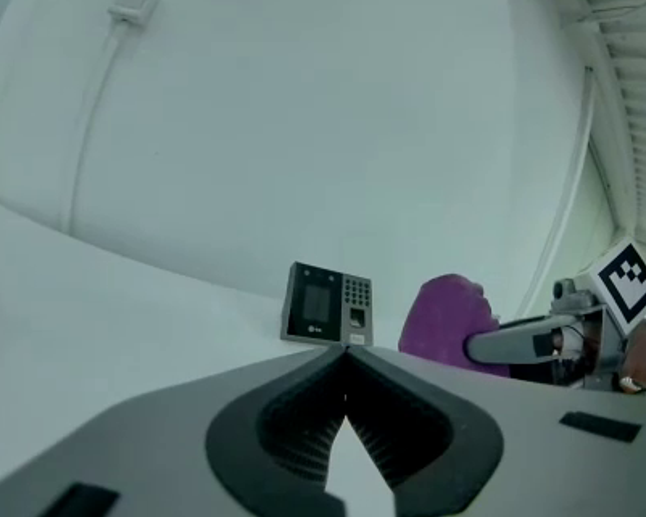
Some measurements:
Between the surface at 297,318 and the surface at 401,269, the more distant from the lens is the surface at 401,269.
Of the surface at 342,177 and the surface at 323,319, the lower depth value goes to the surface at 323,319.
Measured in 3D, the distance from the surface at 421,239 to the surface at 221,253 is 23 inches.
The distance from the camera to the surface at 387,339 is 19 inches.
